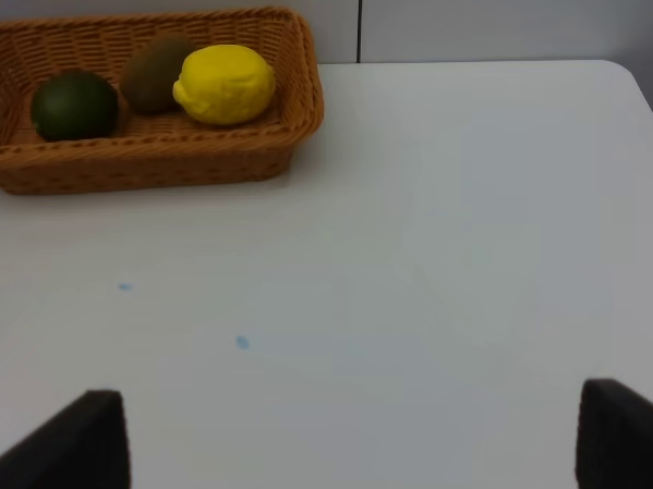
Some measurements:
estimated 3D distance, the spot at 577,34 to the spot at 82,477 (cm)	66.8
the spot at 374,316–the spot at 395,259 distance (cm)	5.6
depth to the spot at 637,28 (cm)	65.6
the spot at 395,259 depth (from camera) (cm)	49.5
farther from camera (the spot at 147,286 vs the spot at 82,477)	spot at 147,286
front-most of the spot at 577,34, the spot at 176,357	spot at 176,357
